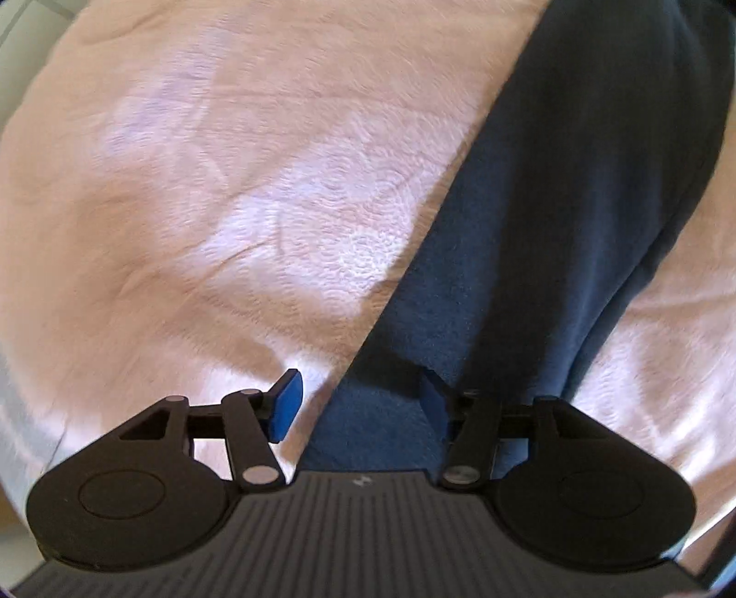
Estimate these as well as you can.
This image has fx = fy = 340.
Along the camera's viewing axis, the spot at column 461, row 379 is 14 centimetres out.
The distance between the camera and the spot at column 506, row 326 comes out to 14 centimetres.
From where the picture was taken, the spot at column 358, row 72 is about 16 centimetres away.
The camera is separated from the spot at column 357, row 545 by 4 centimetres.
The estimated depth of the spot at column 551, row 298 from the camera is 13 centimetres.
